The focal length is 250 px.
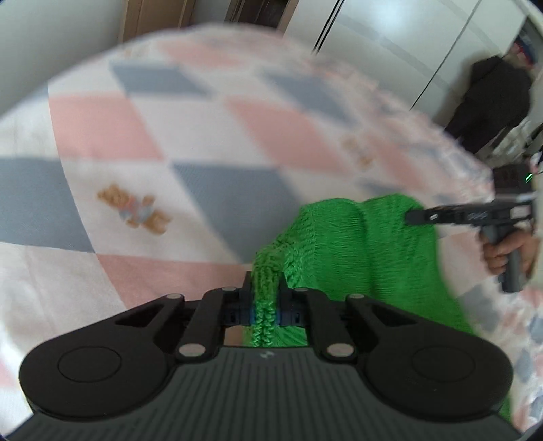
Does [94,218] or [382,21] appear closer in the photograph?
[94,218]

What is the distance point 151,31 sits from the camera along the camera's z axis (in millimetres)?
1210

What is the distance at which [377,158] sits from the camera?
436 mm

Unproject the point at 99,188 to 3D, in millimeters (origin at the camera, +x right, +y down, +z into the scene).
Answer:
(-163, -27, 207)

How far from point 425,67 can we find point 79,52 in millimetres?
2228

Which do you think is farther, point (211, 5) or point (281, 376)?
point (211, 5)

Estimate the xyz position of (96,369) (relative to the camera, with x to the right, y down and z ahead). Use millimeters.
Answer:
(-43, 39, 44)

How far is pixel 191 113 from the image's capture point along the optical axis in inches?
12.17

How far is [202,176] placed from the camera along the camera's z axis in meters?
0.268

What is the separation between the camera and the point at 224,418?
38mm

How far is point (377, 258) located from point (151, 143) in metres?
0.275

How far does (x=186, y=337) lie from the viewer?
0.214 ft

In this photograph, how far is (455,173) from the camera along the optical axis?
68.2 centimetres

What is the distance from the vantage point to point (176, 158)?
0.873 ft

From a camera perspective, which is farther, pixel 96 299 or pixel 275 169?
pixel 275 169

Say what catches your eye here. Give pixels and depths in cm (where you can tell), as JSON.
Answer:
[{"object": "bright green knitted garment", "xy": [356, 251], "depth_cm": 22.4}, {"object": "dark garment", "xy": [491, 101]}]

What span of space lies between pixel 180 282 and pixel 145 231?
5.7 centimetres

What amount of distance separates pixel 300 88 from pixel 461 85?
1.835m
